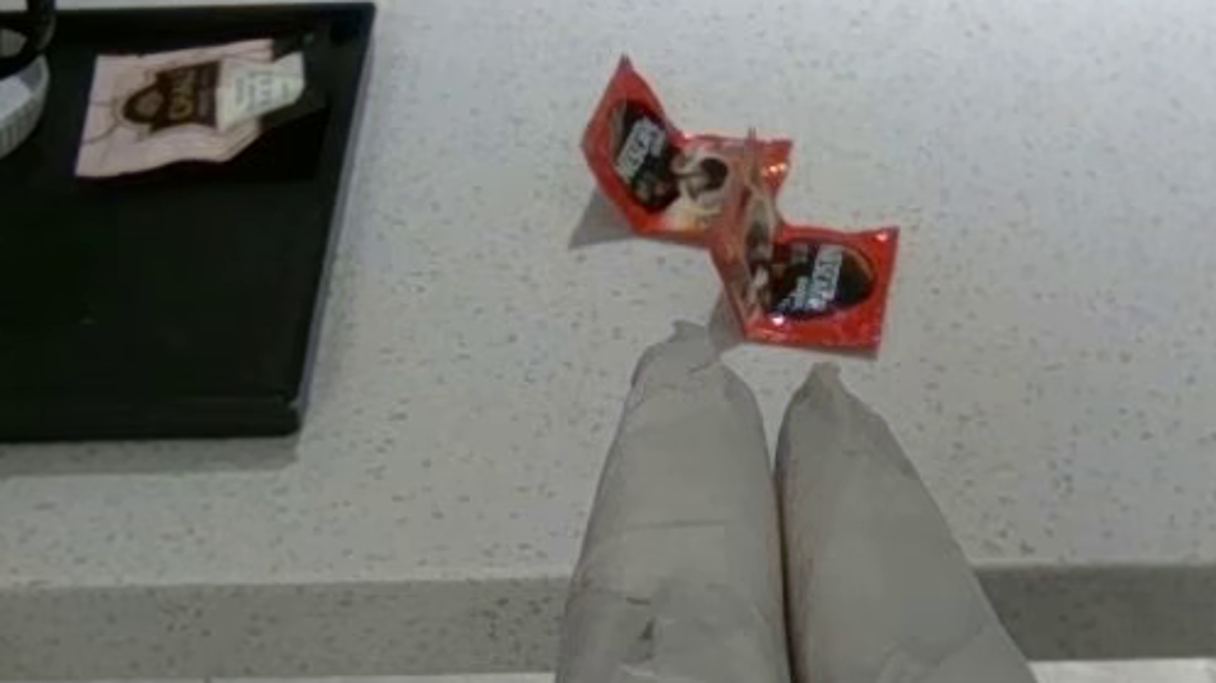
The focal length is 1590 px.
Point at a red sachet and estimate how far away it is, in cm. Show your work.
Location: (806, 272)
Edge pixels: (710, 247), (887, 304)
Size in the image = √((887 − 710)² + (304 − 247)²) = 186 px
Real size ≈ 6.1 cm
Distance from the camera = focal length × real size ÷ size in the image = 1590 × 6.1 ÷ 186 = 52.1 cm
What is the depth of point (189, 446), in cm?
44.6
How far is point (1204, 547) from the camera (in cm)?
41.0
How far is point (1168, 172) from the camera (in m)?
0.536
